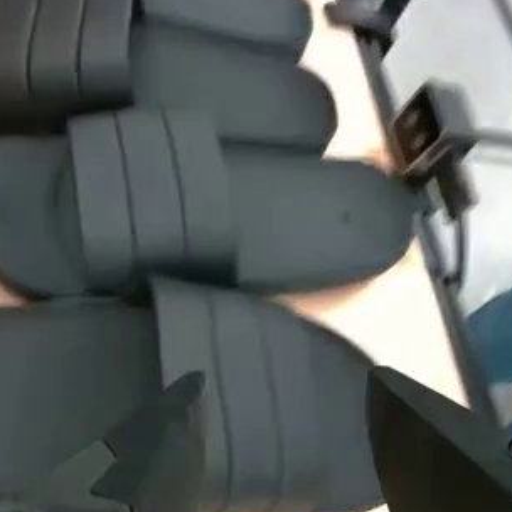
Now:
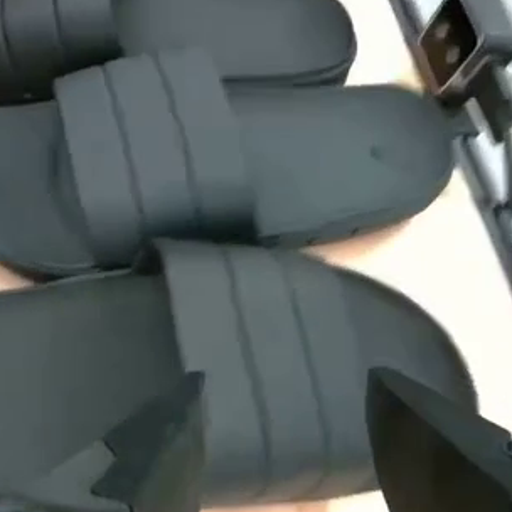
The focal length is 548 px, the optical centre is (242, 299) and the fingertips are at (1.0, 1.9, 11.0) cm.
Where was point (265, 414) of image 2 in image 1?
[230, 437]
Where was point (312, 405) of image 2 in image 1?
[271, 432]
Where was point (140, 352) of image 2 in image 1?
[122, 375]
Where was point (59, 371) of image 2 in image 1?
[46, 385]
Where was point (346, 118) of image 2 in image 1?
[324, 187]
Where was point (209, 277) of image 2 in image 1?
[193, 312]
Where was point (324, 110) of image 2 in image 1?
[306, 177]
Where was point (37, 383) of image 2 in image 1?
[25, 394]
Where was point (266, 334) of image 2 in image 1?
[238, 369]
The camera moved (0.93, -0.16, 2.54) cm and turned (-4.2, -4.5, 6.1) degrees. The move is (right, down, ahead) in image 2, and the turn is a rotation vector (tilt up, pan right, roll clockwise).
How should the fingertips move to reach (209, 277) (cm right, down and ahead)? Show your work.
Same point in image 1: (193, 312)
Lens distortion: small
Without the rotation = (193, 312) rotated by (4.2, 4.5, -6.1) degrees = (236, 275)
Disparity in x = 236 − 209 = 27 px
Pixels from centre = 236 − 242 = -6 px
Depth = (focal length × move right − pixels from centre × move ahead) ÷ disparity = (548 × 0.93 − (-6) × 2.54) ÷ 27 = (509.64 − (-15.24)) ÷ 27 = 524.88 ÷ 27 = 19.4 cm
Right of the camera = (x − centre x) × depth ÷ focal length = (209 − 242) × 19.4 ÷ 548 = -1.2 cm
Down from the camera = (y − centre y) × depth ÷ focal length = (277 − 299) × 19.4 ÷ 548 = -0.8 cm
From the fingertips = (right, down, depth) − fingertips = (-1.2, -0.8, 19.4) − (1.0, 1.9, 11.0) = (-2.2, -2.7, 8.4) cm
Between the fingers? no
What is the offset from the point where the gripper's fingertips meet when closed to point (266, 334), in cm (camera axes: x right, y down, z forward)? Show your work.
Same point in image 1: (238, 369)
Lens distortion: small
Without the rotation = (238, 369) rotated by (4.2, 4.5, -6.1) degrees = (286, 326)
Disparity in x = 286 − 266 = 20 px
Pixels from centre = 286 − 242 = 44 px
Depth = (focal length × move right − pixels from centre × move ahead) ÷ disparity = (548 × 0.93 − 44 × 2.54) ÷ 20 = (509.64 − 111.76) ÷ 20 = 397.88 ÷ 20 = 19.9 cm
Right of the camera = (x − centre x) × depth ÷ focal length = (266 − 242) × 19.9 ÷ 548 = 0.9 cm
Down from the camera = (y − centre y) × depth ÷ focal length = (334 − 299) × 19.9 ÷ 548 = 1.3 cm
From the fingertips = (right, down, depth) − fingertips = (0.9, 1.3, 19.9) − (1.0, 1.9, 11.0) = (-0.1, -0.6, 8.9) cm
Between the fingers? no
